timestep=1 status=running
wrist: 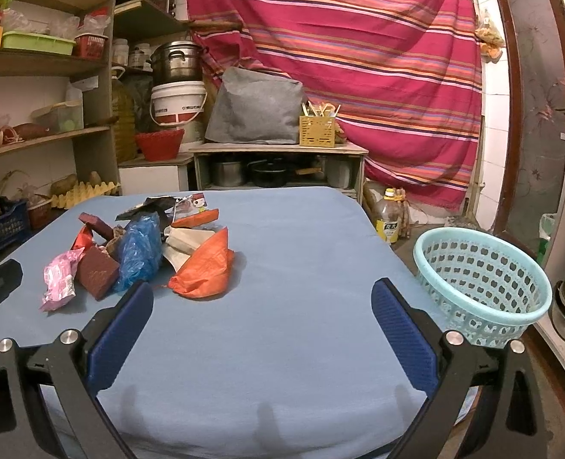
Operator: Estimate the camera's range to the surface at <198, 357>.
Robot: 214 mm
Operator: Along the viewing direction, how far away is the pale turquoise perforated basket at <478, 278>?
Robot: 401 mm
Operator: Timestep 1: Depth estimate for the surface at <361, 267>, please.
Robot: 354 mm
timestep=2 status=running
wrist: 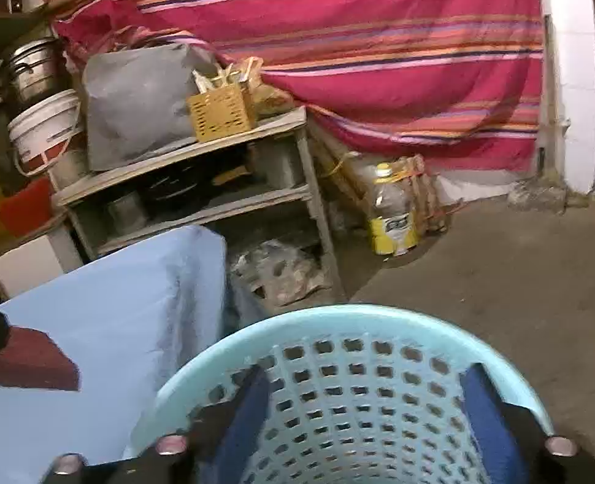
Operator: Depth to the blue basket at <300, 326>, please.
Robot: 281 mm
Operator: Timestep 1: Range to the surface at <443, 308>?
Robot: 278 mm
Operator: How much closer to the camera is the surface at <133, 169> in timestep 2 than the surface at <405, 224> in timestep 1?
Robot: 524 mm
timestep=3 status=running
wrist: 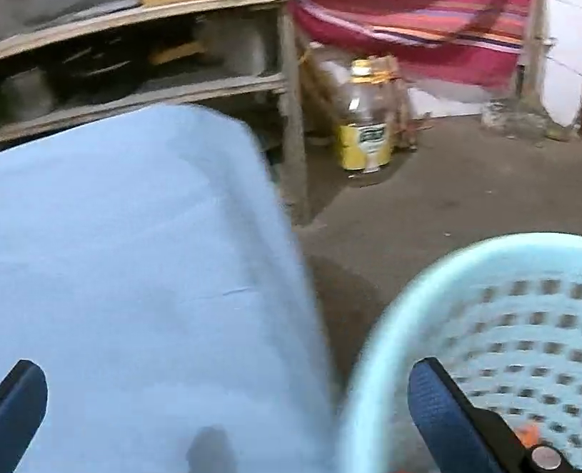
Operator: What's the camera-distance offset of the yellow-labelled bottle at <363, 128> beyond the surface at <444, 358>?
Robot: 885 mm
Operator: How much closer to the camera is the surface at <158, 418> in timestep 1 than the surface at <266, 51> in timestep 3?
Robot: 718 mm
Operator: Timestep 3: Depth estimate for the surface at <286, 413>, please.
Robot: 176 mm
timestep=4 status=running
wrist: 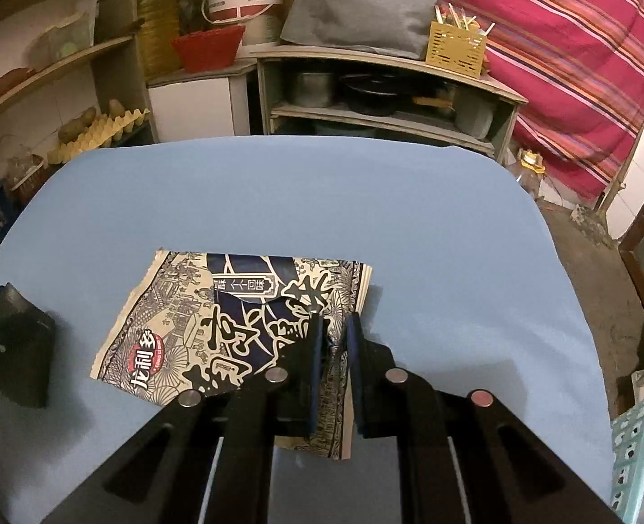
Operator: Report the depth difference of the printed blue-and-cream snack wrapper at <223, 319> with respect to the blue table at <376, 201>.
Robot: -108 mm
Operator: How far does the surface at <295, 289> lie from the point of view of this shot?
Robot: 132 mm
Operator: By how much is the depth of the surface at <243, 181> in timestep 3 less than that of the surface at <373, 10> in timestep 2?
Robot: 749 mm
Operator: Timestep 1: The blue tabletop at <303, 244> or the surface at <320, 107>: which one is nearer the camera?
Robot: The blue tabletop at <303, 244>
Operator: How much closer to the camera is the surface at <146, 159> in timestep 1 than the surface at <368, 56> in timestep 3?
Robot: 226 mm
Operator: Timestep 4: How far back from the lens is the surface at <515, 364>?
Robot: 134 mm
